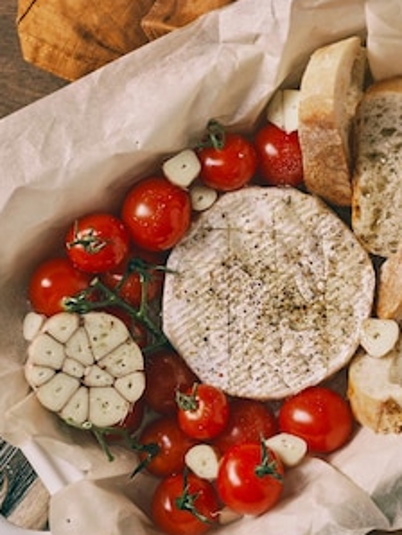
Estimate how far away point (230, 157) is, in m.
0.598
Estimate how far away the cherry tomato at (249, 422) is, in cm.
60.7
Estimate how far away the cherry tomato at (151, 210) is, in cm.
59.0
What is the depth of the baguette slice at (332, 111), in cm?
57.7
